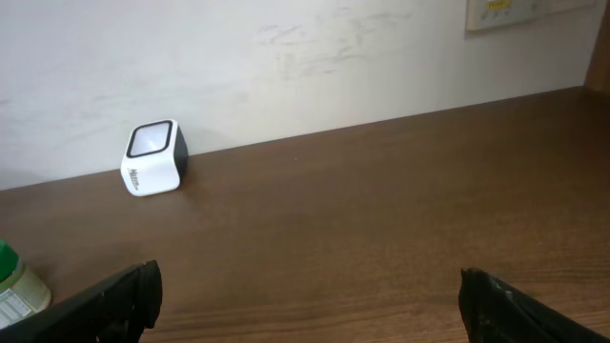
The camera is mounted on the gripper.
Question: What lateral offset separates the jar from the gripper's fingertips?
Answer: 0.282 m to the left.

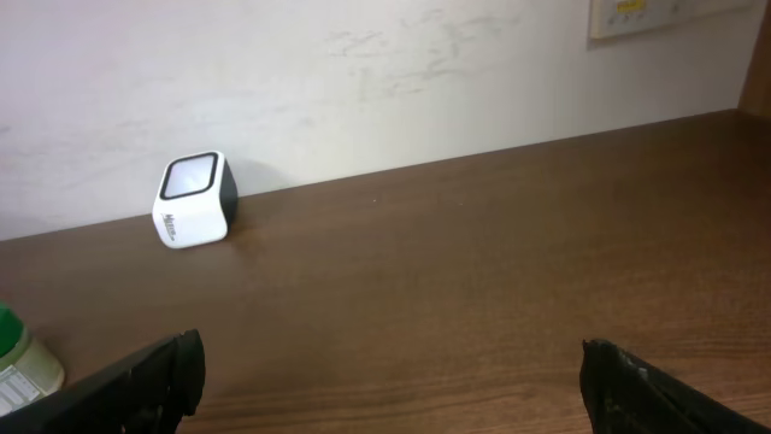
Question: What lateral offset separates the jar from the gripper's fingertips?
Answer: 0.283 m to the left.

